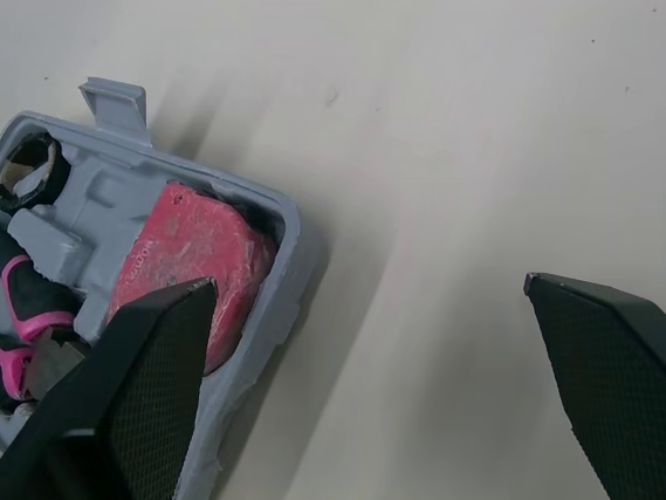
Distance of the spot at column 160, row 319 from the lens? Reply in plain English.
The spot at column 160, row 319 sits about 7cm away.

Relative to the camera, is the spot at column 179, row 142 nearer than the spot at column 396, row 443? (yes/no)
No

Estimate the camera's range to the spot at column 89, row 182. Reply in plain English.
Looks like 20cm.

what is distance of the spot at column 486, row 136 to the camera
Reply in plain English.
Roughly 13cm from the viewpoint.

